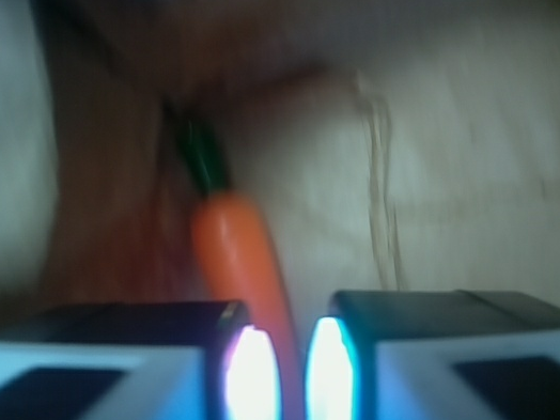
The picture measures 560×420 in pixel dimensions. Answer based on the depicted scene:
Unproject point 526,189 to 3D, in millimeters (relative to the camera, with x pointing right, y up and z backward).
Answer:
(97, 8, -135)

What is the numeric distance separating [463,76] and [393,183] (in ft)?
0.176

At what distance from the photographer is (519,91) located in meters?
0.138

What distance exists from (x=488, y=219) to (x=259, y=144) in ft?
0.329

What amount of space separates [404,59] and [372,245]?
0.266 feet

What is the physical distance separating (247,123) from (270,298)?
7.9cm

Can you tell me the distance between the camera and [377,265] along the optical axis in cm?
14.4

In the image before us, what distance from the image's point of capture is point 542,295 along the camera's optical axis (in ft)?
0.426

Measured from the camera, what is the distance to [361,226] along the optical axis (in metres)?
0.147

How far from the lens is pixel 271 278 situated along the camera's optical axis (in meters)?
0.150

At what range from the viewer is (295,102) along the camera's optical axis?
0.157 m

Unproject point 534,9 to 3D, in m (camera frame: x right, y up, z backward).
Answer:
(0.108, 0.085, -0.137)

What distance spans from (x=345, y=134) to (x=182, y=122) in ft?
0.253

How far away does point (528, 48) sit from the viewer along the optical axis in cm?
13.8

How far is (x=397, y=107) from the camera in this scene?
149 millimetres

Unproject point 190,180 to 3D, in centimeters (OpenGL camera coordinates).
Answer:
(-4.2, 1.4, -16.3)

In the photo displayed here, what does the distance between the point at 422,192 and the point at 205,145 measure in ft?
0.319

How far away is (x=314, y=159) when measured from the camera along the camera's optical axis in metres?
0.154
